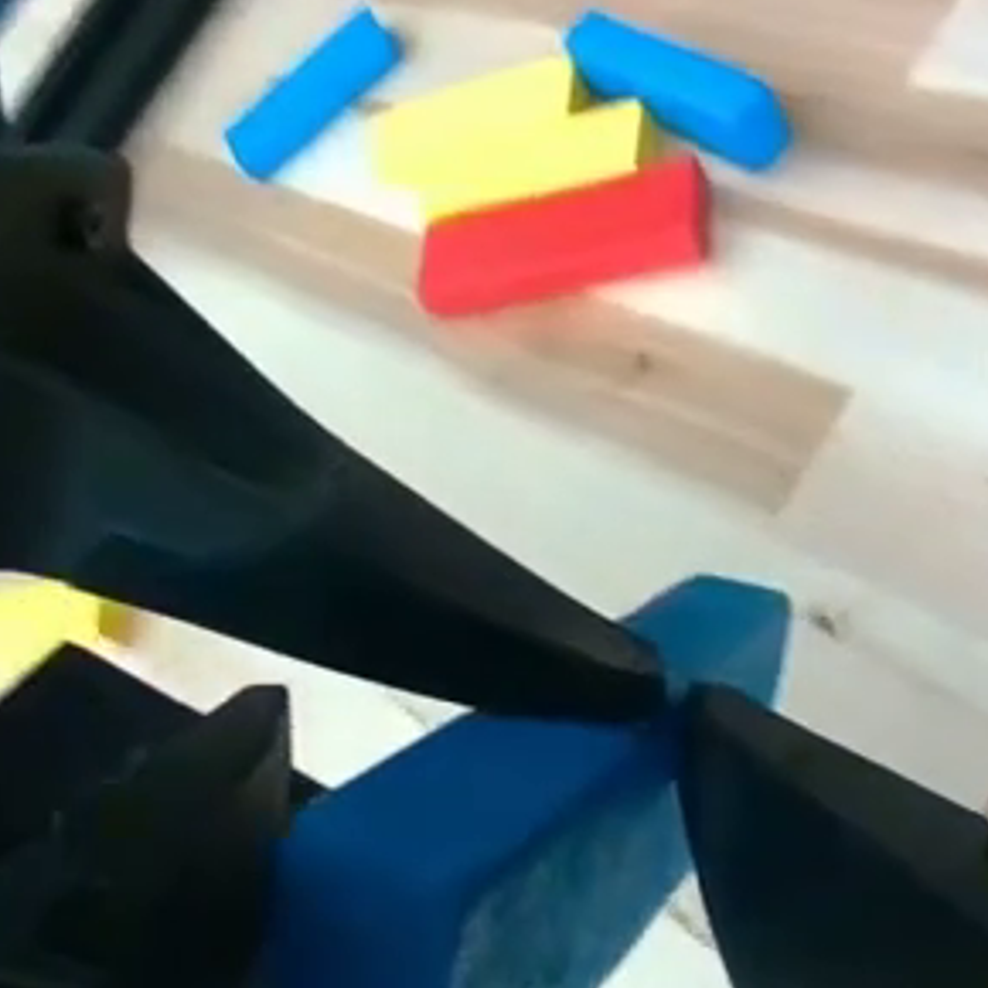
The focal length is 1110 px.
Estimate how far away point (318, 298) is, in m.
0.401
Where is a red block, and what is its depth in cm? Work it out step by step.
Pixel: (533, 250)
Edge pixels: (421, 272), (706, 206)
Size in pixels = √((706 − 421)² + (272 − 206)²) = 293 px
Physical size ≈ 9.1 cm
Depth = focal length × physical size ÷ size in pixels = 1110 × 9.1 ÷ 293 = 34.5 cm
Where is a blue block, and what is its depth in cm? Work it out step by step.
Pixel: (345, 66)
Edge pixels: (239, 162), (388, 27)
Size in pixels = √((388 − 239)² + (162 − 27)²) = 201 px
Physical size ≈ 7.7 cm
Depth = focal length × physical size ÷ size in pixels = 1110 × 7.7 ÷ 201 = 42.5 cm
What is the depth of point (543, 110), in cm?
35.1
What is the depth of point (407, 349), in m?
0.367
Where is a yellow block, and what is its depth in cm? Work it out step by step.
Pixel: (427, 131)
Edge pixels: (377, 158), (572, 68)
Size in pixels = √((572 − 377)² + (158 − 68)²) = 215 px
Physical size ≈ 7.4 cm
Depth = focal length × physical size ÷ size in pixels = 1110 × 7.4 ÷ 215 = 38.2 cm
